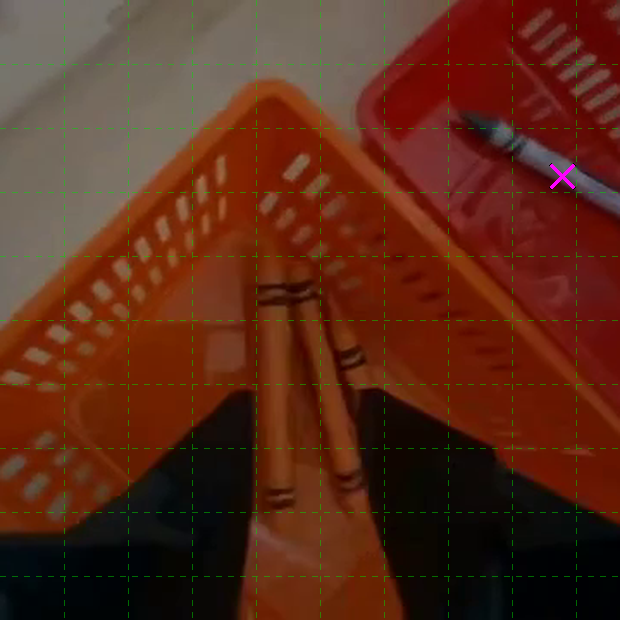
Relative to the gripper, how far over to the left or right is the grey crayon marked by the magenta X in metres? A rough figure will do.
right 0.10
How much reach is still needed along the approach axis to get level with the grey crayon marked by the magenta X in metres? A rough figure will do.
0.10
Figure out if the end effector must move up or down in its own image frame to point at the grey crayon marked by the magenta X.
up
